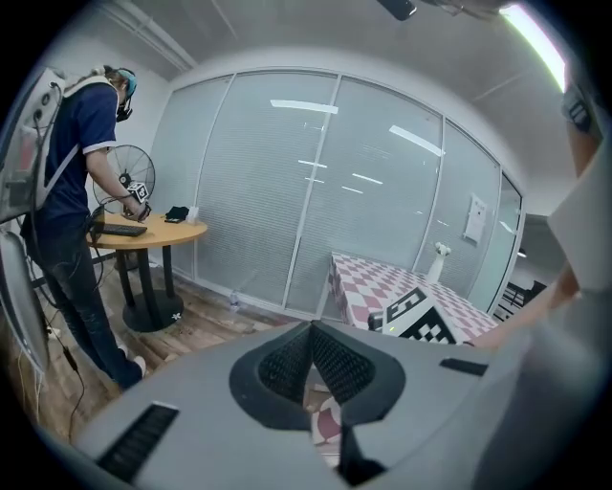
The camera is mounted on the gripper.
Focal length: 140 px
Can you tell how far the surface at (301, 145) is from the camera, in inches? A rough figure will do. 41 inches
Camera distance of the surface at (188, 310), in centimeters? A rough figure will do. 100 centimeters
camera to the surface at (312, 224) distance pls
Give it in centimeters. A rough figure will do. 116 centimeters
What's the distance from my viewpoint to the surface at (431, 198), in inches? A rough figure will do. 40 inches
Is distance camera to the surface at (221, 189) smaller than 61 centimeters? no
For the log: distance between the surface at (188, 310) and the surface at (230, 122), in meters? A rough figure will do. 1.75 meters
